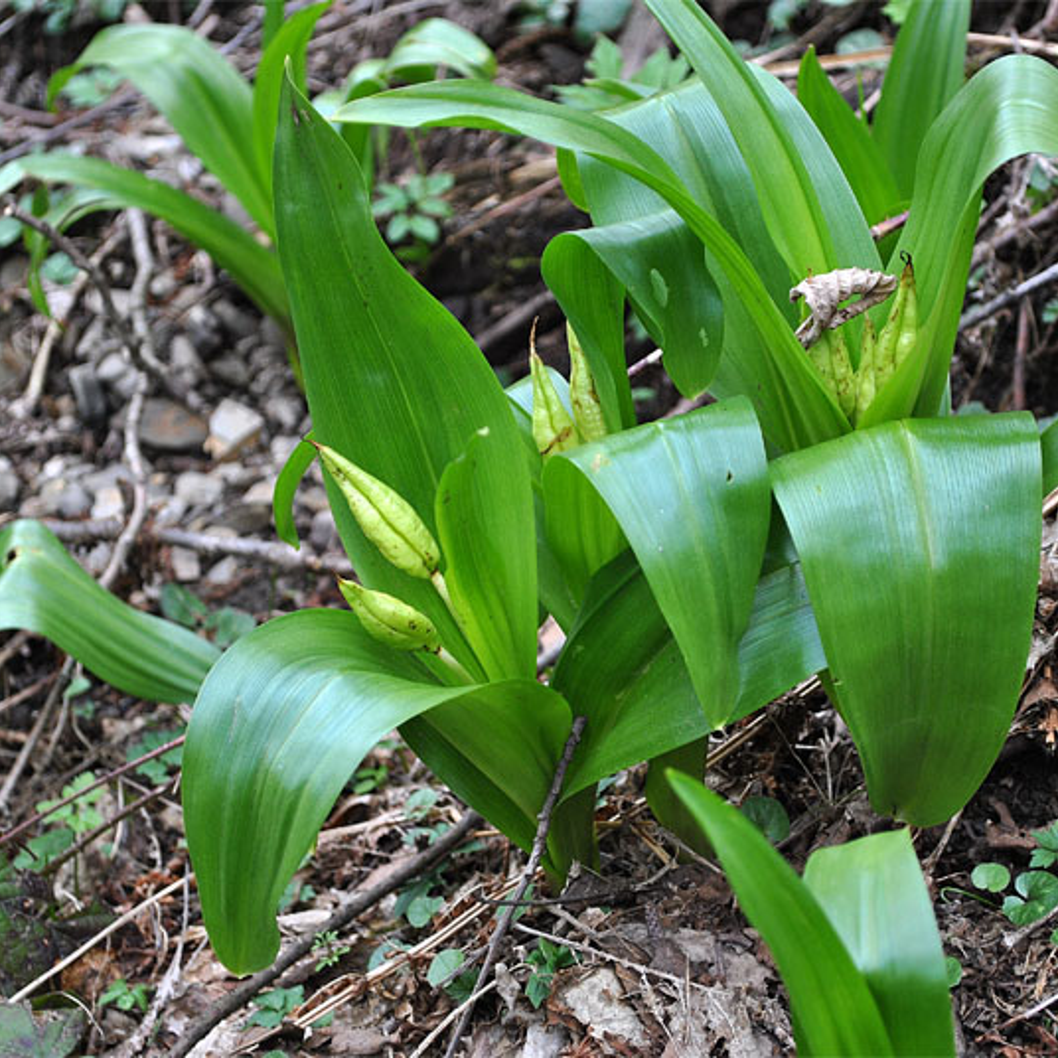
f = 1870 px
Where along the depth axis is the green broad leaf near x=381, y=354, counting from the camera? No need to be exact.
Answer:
Approx. 0.48 m.
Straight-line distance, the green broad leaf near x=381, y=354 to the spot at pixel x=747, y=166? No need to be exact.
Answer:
Approx. 0.11 m.
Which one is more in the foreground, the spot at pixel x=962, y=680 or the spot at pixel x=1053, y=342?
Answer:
The spot at pixel x=962, y=680.
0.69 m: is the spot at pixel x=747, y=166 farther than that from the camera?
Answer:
No.
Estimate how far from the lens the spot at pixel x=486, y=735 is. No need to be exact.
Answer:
Approx. 0.46 m.
